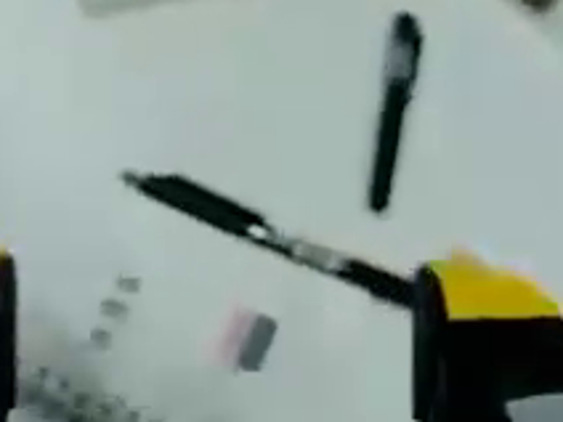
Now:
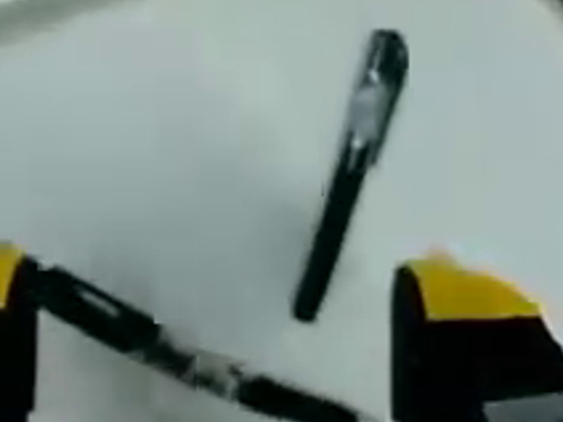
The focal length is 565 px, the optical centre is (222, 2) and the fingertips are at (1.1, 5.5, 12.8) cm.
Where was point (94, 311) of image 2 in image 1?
[214, 201]
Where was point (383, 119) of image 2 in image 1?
[411, 69]
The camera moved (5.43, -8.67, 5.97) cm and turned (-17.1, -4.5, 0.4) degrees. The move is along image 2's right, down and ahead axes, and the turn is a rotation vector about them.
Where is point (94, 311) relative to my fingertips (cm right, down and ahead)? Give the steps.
Match in image 1: (214, 201)
Lens distortion: too large to triangulate
Depth: about 15.9 cm
Right of the camera: about -4.1 cm
Down from the camera: about 10.0 cm
From the fingertips = (right, down, depth) - fingertips = (-4.1, 10.0, 15.9) - (1.1, 5.5, 12.8) = (-5.2, 4.5, 3.1) cm
Between the fingers? no
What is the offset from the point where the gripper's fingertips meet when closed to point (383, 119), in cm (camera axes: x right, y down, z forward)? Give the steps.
Match in image 1: (411, 69)
Lens distortion: small
Without the rotation = (411, 69) rotated by (17.1, 4.5, -0.4) degrees = (464, -103)
Disparity in y = -103 - 119 = -222 px
Pixels from centre = -103 - 2 = -105 px
Depth = (focal length * move down - pixels from centre * move ahead) / disparity = (565 * (-8.67) - (-105) * 5.97) / (-222) = (-4898.55 - (-626.85)) / (-222) = -4271.7 / (-222) = 19.2 cm
Right of the camera: about 5.7 cm
Down from the camera: about 4.1 cm
From the fingertips = (right, down, depth) - fingertips = (5.7, 4.1, 19.2) - (1.1, 5.5, 12.8) = (4.6, -1.4, 6.4) cm
Between the fingers? no
